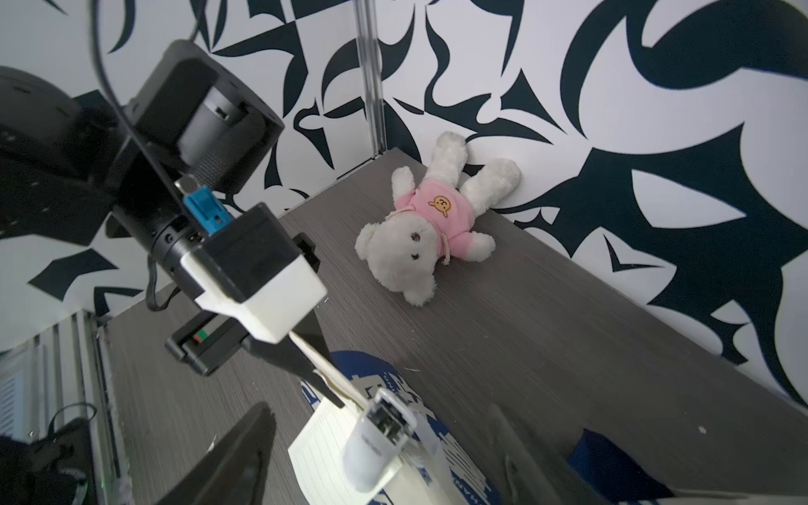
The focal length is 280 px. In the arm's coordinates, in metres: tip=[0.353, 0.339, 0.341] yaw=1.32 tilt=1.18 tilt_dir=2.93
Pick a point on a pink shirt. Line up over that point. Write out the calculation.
Pink shirt: at (452, 221)
Where the gripper would land: (400, 443)
Offset right in the image ≈ 0.080 m
Offset up in the image ≈ 0.331 m
Image right, in the arm's axes = (cos(yaw), sin(yaw)) = (cos(1.32), sin(1.32)) = (0.248, 0.969)
Image up, in the arm's axes = (-sin(yaw), cos(yaw)) = (-0.969, 0.248)
Move = offset right × image right + offset up × image up = 0.080 × (0.248, 0.969) + 0.331 × (-0.969, 0.248) = (-0.301, 0.160) m
New position = tip + move = (0.353, 0.339) + (-0.301, 0.160) = (0.052, 0.499) m
Length of the move = √((-0.301)² + 0.160²) = 0.341 m
Lined up already (within 0.02 m)? 0.341 ≥ 0.02, so no
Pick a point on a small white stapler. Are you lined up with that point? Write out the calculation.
Small white stapler: at (377, 437)
Where the gripper would land: (400, 443)
Offset right in the image ≈ -0.011 m
Offset up in the image ≈ 0.002 m
Image right, in the arm's axes = (cos(yaw), sin(yaw)) = (cos(1.32), sin(1.32)) = (0.248, 0.969)
Image up, in the arm's axes = (-sin(yaw), cos(yaw)) = (-0.969, 0.248)
Move = offset right × image right + offset up × image up = -0.011 × (0.248, 0.969) + 0.002 × (-0.969, 0.248) = (-0.005, -0.010) m
New position = tip + move = (0.353, 0.339) + (-0.005, -0.010) = (0.348, 0.329) m
Length of the move = √((-0.005)² + (-0.010)²) = 0.011 m
Lined up (within 0.02 m)? 0.011 < 0.02, so yes
